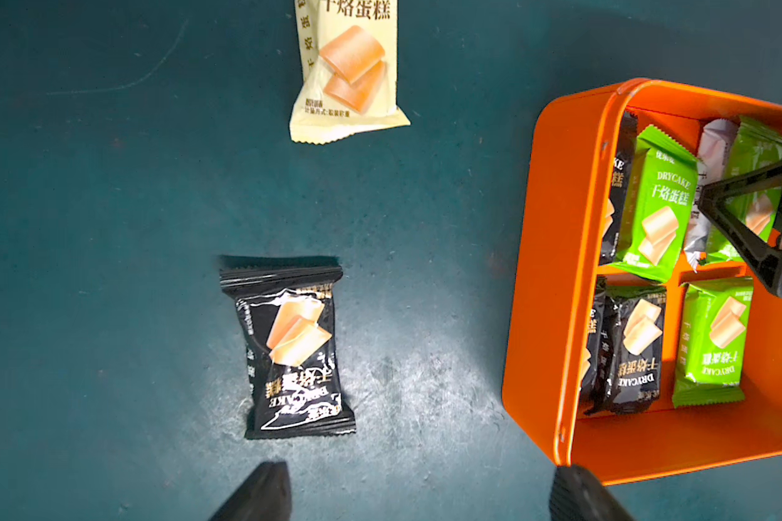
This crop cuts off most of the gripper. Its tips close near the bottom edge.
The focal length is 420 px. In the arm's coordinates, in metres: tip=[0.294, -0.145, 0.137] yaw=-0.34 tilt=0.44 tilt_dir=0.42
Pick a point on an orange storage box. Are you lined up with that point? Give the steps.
Orange storage box: pixel (538, 278)
Spot straight below the gripper: (342, 319)
Gap right in the picture ~ 0.097 m
Gap up in the picture ~ 0.017 m
Picture right, in the arm's axes = (cos(yaw), sin(yaw)) = (cos(-0.34), sin(-0.34)) = (0.943, -0.333)
Picture up, in the arm's axes = (-sin(yaw), cos(yaw)) = (0.333, 0.943)
Move = gap right * picture right + gap up * picture up = 0.097 * (0.943, -0.333) + 0.017 * (0.333, 0.943) = (0.097, -0.016) m
New position = tip + move = (0.294, -0.145) + (0.097, -0.016) = (0.391, -0.161) m
Length of the move = sqrt(0.097**2 + (-0.016)**2) = 0.098 m
Lined up (within 0.02 m)? 0.098 >= 0.02, so no
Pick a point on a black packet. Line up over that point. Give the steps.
Black packet: pixel (291, 350)
Spot straight below the gripper: (342, 319)
Gap right in the picture ~ -0.026 m
Gap up in the picture ~ -0.006 m
Picture right, in the arm's axes = (cos(yaw), sin(yaw)) = (cos(-0.34), sin(-0.34)) = (0.943, -0.333)
Picture up, in the arm's axes = (-sin(yaw), cos(yaw)) = (0.333, 0.943)
Move = gap right * picture right + gap up * picture up = -0.026 * (0.943, -0.333) + (-0.006) * (0.333, 0.943) = (-0.027, 0.003) m
New position = tip + move = (0.294, -0.145) + (-0.027, 0.003) = (0.267, -0.142) m
Length of the move = sqrt((-0.027)**2 + 0.003**2) = 0.027 m
Lined up before the move (within 0.02 m)? 0.027 >= 0.02, so no
